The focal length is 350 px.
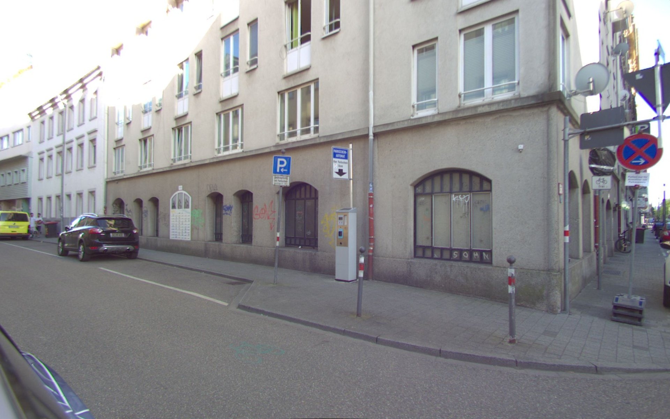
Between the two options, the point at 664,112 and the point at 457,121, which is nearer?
the point at 664,112

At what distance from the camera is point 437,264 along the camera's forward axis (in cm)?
720

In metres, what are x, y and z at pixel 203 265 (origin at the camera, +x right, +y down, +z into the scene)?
(-4.11, 1.82, 11.32)

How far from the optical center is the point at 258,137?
36.4 feet

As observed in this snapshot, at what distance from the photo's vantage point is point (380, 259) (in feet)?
26.6

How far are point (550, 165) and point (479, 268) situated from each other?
2172 mm

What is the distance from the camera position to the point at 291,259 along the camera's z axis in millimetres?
9913

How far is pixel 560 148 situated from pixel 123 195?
1914cm

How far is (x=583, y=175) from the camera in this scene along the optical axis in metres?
8.08

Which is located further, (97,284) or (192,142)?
(192,142)

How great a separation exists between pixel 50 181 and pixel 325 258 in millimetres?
27483

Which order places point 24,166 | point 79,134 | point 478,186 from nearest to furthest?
point 478,186 → point 79,134 → point 24,166

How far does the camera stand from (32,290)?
7.18 m

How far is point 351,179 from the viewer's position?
8.32 metres

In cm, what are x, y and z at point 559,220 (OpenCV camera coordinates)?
(390, 20, 592)

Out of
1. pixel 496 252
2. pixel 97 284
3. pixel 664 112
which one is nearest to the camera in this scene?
pixel 664 112

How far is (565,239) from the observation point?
6.05 meters

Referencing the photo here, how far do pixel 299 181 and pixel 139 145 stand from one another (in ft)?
37.3

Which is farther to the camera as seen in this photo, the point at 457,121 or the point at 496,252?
the point at 457,121

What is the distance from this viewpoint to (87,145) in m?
21.7

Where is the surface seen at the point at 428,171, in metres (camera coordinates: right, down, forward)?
(2.10, -0.76, 7.39)

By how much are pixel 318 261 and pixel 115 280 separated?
506 cm

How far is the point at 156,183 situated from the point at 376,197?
38.5 ft
